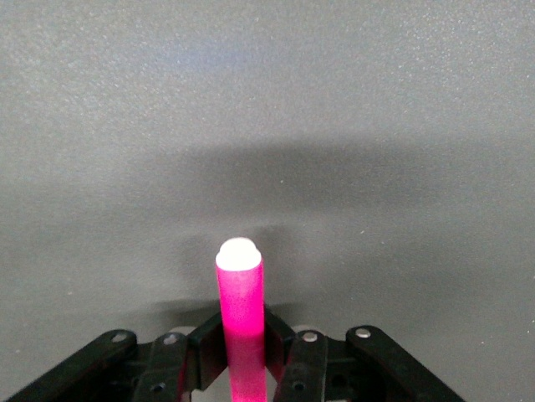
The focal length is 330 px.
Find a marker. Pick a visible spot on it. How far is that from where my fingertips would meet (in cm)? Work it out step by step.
Where the fingertips would meet: pixel (249, 327), depth ≈ 16.4 cm
Marker: pixel (241, 322), depth ≈ 11.3 cm
Forward = object depth - fingertip depth = 11.3 - 16.4 = -5.1 cm
Right of the fingertips ≈ 0.0 cm
Down from the fingertips ≈ -2.1 cm
Straight-line distance = √(forward² + right² + down²) = √((-5.1)² + 0.0² + (-2.1)²) = 5.5 cm
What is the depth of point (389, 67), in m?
0.125
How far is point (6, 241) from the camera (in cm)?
13.0
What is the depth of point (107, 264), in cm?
13.5
